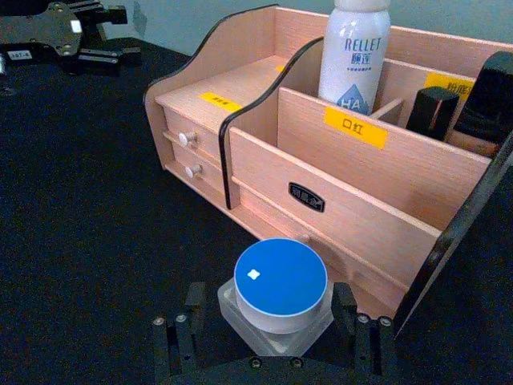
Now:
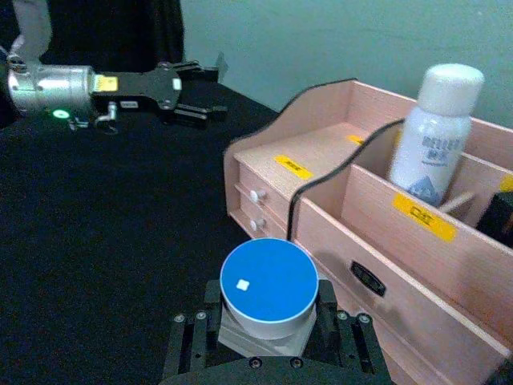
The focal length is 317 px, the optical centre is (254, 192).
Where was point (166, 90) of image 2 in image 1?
[63, 34]
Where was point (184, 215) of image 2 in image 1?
[115, 176]
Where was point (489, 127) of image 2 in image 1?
[410, 33]
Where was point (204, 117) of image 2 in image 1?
[115, 61]
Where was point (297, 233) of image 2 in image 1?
[233, 168]
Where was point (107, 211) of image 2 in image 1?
[23, 185]
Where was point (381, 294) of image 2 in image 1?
[321, 210]
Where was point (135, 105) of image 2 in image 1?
[28, 55]
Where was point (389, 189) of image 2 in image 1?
[318, 105]
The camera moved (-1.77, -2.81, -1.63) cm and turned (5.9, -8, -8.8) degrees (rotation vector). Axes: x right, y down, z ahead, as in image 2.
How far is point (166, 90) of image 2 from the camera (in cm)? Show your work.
Match in image 1: (63, 34)
Lens distortion: small
Without the rotation = (63, 34) rotated by (-5.9, 8, 8.8) degrees = (146, 60)
Disparity in y = 60 - 90 = -30 px
Pixels from centre = 60 - 192 = -132 px
Depth = (focal length * move down - pixels from centre * move ahead) / disparity = (317 * (-2.81) - (-132) * (-1.63)) / (-30) = (-890.77 - 215.16) / (-30) = -1105.93 / (-30) = 36.9 cm
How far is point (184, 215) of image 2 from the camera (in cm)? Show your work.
Match in image 1: (115, 176)
Lens distortion: small
Without the rotation = (115, 176) rotated by (-5.9, 8, 8.8) degrees = (167, 192)
Disparity in y = 192 - 215 = -23 px
Pixels from centre = 192 - 192 = 0 px
Depth = (focal length * move down - pixels from centre * move ahead) / disparity = (317 * (-2.81) - 0 * (-1.63)) / (-23) = (-890.77 - 0) / (-23) = -890.77 / (-23) = 38.7 cm
